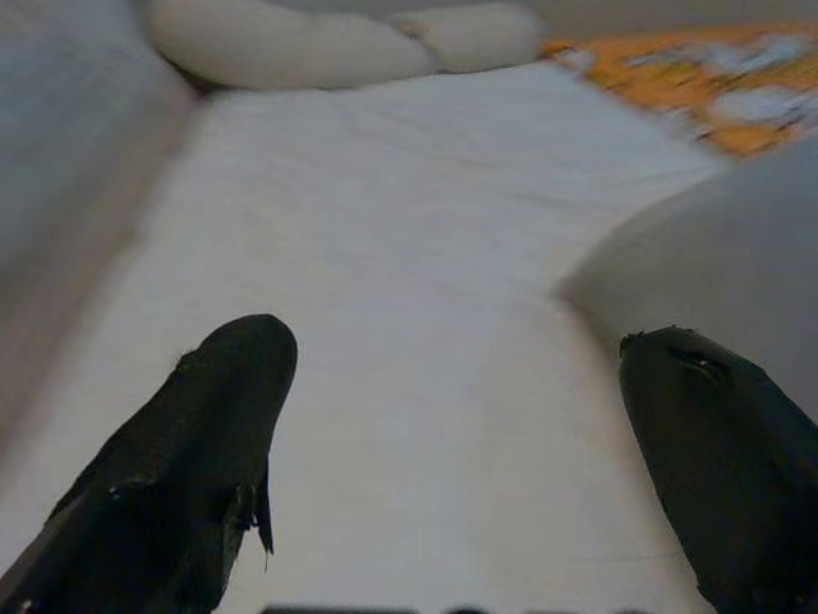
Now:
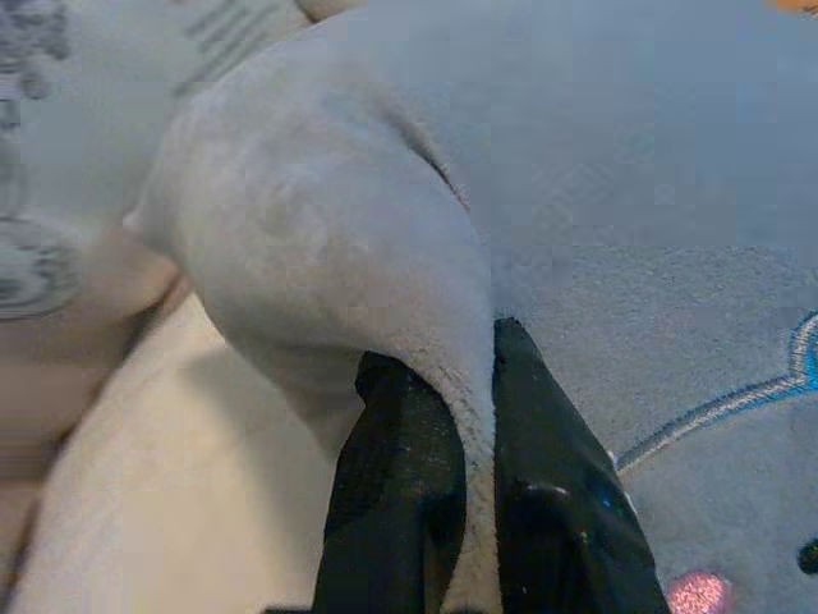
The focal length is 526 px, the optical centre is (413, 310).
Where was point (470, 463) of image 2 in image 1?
moved
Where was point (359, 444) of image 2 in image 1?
on the gripper
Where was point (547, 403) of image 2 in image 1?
on the gripper
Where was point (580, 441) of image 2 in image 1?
on the gripper
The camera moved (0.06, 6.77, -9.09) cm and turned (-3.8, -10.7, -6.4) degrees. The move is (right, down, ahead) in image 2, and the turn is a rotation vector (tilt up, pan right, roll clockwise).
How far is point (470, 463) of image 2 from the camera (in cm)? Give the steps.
Match in image 1: it moved, so can't triangulate
Estimated depth ~ 6.5 cm
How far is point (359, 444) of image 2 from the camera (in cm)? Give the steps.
Match in image 1: it moves with the camera, so can't triangulate
Estimated depth ~ 6.4 cm
